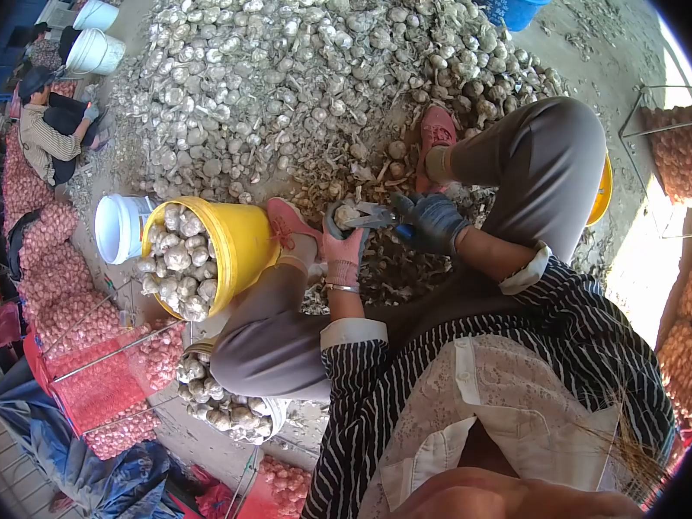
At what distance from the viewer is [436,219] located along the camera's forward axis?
414 mm

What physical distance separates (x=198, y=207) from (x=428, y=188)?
21.30 inches

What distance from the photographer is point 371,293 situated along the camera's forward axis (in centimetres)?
75.8

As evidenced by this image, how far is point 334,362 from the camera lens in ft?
1.370

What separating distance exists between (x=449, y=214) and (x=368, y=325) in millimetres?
227

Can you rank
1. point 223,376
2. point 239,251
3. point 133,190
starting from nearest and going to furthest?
point 223,376, point 239,251, point 133,190

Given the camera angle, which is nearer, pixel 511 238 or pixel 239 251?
pixel 511 238

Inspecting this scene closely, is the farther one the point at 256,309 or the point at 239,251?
the point at 239,251

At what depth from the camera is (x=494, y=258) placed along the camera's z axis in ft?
1.183

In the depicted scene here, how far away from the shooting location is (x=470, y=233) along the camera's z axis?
0.388 metres

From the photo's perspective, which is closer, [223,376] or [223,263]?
[223,376]

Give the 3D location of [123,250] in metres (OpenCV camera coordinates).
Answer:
(-0.769, -0.028, 0.680)

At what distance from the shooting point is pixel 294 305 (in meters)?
0.580

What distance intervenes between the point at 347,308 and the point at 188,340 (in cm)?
90.2

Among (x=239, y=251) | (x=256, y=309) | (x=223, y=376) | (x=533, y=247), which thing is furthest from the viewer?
(x=239, y=251)

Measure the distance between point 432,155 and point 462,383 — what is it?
1.669ft

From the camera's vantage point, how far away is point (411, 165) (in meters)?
0.654

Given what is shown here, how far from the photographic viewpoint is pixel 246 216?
0.650 m

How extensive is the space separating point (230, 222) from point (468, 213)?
0.605 m

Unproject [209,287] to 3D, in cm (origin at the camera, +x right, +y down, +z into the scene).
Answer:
(-28.5, 6.1, 50.3)

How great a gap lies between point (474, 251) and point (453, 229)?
52mm

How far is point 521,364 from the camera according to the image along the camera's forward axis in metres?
0.215

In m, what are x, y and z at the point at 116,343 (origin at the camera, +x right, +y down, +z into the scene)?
(-1.315, 0.497, 1.042)
